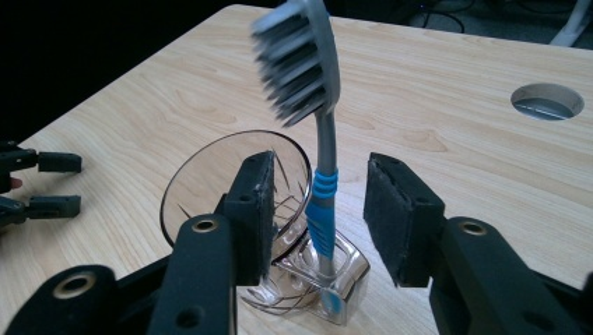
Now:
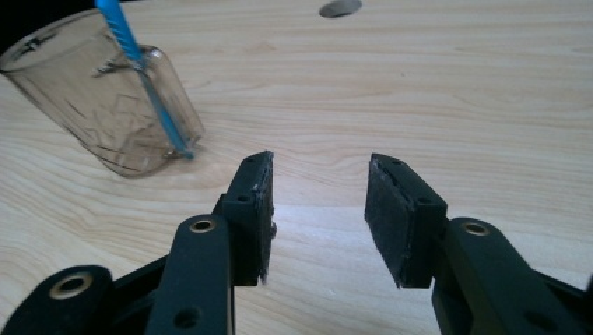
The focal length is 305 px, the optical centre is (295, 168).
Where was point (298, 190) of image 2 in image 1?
out of view
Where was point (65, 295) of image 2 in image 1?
on the gripper
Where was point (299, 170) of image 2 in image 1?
out of view
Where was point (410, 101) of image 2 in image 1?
out of view
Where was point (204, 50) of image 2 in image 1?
[350, 117]
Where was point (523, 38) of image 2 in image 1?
out of view
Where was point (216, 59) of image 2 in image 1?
[365, 138]
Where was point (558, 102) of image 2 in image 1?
out of view
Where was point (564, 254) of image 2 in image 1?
out of view
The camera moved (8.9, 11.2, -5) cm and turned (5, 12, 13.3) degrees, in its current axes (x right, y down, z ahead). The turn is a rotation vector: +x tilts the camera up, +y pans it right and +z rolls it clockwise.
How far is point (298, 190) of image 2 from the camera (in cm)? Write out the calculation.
Match in image 1: out of view, so can't triangulate
Depth ≈ 19.2 cm
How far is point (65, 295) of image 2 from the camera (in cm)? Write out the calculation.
Match in image 1: it moves with the camera, so can't triangulate
Depth ≈ 5.4 cm
